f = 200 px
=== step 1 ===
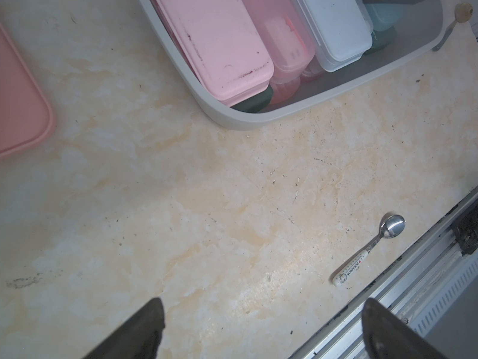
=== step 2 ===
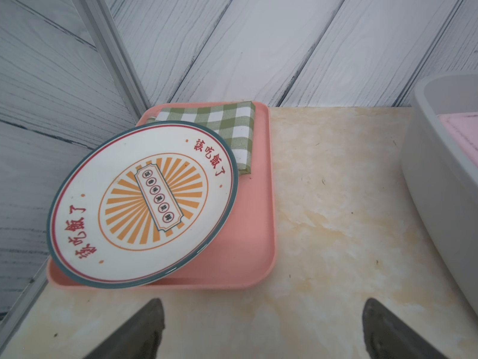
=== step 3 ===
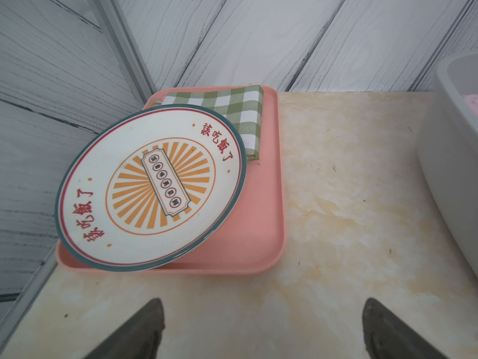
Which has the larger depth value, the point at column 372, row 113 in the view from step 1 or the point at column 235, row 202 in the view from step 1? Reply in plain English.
Between the point at column 372, row 113 in the view from step 1 and the point at column 235, row 202 in the view from step 1, the greater distance from the camera belongs to the point at column 372, row 113 in the view from step 1.
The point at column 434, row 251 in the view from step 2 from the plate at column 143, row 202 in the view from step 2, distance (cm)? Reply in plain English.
distance from the point at column 434, row 251 in the view from step 2 to the plate at column 143, row 202 in the view from step 2 is roughly 31.2 centimetres
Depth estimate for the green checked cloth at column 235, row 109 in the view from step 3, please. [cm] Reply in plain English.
The camera depth at the green checked cloth at column 235, row 109 in the view from step 3 is 30.8 centimetres.
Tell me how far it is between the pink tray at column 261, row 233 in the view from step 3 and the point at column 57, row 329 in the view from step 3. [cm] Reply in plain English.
A straight line from the pink tray at column 261, row 233 in the view from step 3 to the point at column 57, row 329 in the view from step 3 would be 18.3 centimetres long.
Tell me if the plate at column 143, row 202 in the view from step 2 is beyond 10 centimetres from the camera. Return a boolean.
true
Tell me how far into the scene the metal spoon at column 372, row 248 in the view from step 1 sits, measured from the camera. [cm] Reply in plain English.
The metal spoon at column 372, row 248 in the view from step 1 lies at roughly 32.8 centimetres from the camera.
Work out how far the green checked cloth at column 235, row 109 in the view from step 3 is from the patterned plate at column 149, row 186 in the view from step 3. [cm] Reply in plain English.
The segment joining the green checked cloth at column 235, row 109 in the view from step 3 and the patterned plate at column 149, row 186 in the view from step 3 has a length of 16.1 centimetres.
